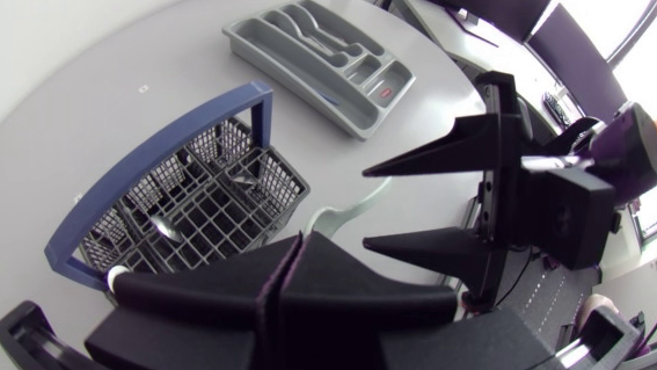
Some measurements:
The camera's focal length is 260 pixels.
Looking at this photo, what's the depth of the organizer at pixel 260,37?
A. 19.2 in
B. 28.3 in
A
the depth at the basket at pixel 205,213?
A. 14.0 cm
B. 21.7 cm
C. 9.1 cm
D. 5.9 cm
B
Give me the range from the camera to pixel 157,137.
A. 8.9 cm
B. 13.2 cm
B
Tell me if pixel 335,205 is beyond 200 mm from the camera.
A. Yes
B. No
A
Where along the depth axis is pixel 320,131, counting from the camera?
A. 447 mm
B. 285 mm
A
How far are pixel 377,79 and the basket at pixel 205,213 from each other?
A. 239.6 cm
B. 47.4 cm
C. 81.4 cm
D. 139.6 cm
B
